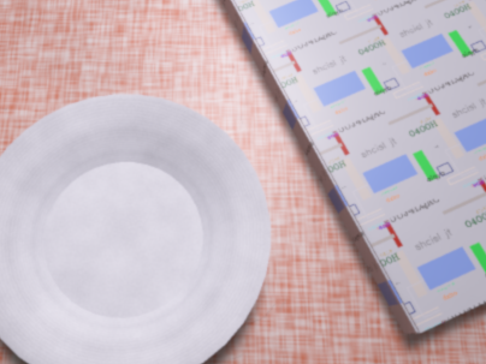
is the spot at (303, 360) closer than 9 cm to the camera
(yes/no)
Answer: No
